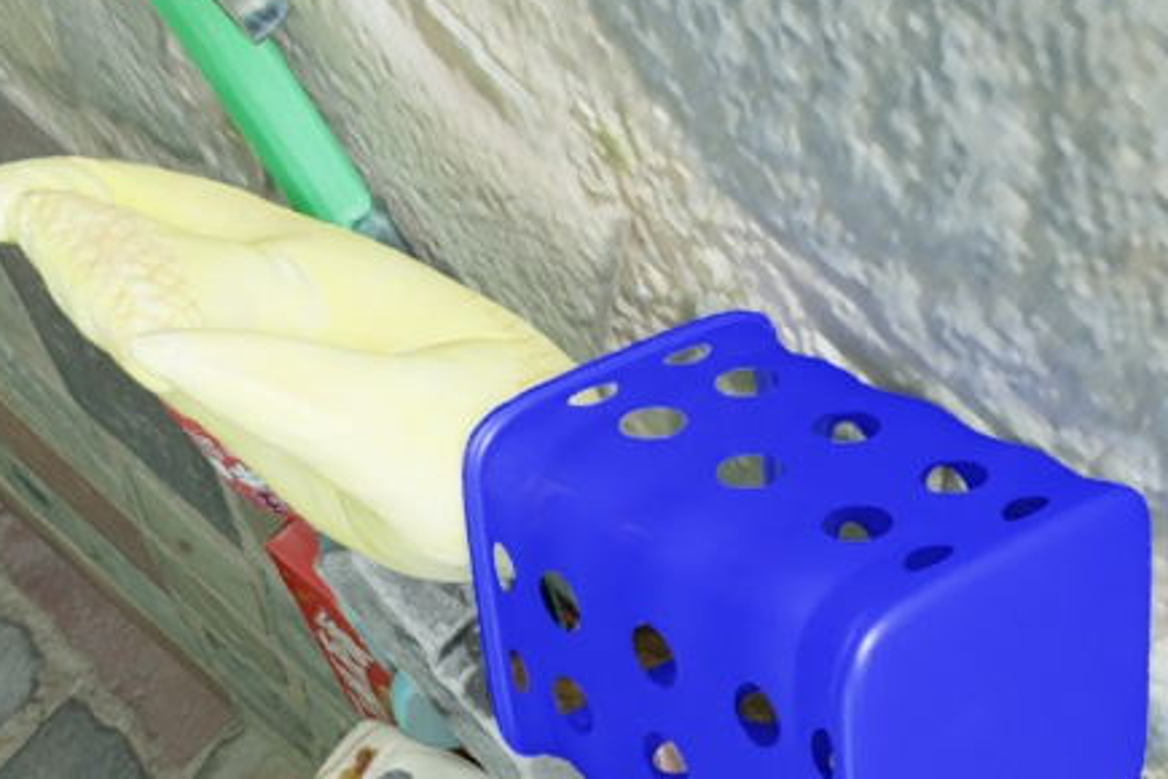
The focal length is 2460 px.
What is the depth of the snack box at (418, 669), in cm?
103.6
